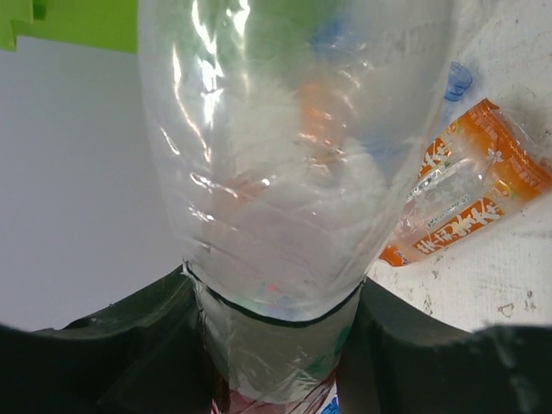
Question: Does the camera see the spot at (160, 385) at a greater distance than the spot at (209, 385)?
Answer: no

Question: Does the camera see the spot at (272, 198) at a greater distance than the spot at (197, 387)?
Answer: no

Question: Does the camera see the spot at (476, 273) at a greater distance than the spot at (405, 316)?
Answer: yes

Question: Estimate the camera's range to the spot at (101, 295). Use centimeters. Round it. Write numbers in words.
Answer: sixty-five centimetres

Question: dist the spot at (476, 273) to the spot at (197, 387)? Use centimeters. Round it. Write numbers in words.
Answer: thirty-one centimetres

